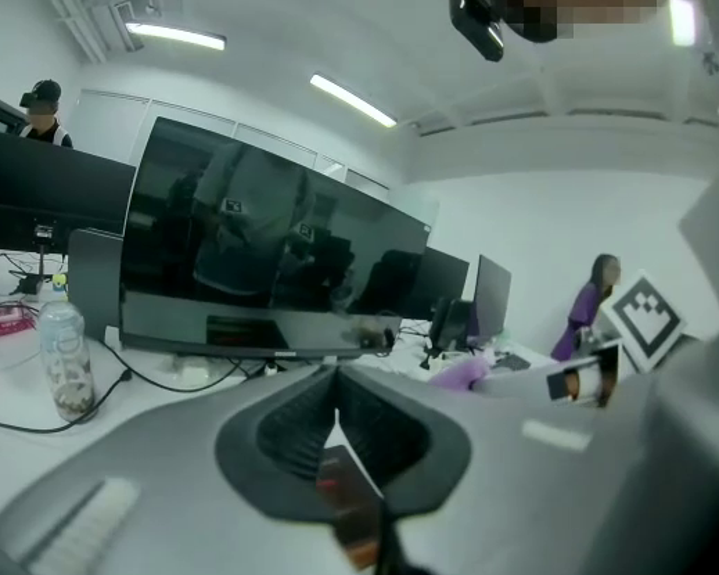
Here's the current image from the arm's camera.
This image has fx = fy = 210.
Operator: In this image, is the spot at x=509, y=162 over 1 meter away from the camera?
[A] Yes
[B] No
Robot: A
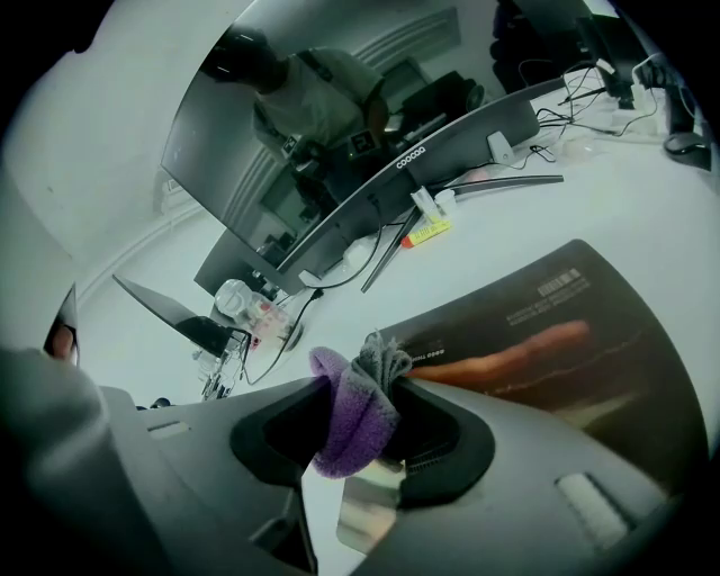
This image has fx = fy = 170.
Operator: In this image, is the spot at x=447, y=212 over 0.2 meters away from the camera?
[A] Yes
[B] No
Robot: A
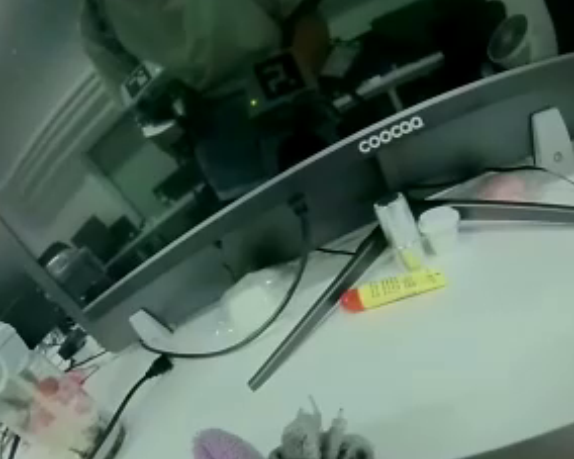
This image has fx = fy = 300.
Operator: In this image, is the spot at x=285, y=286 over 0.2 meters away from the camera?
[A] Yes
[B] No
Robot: A
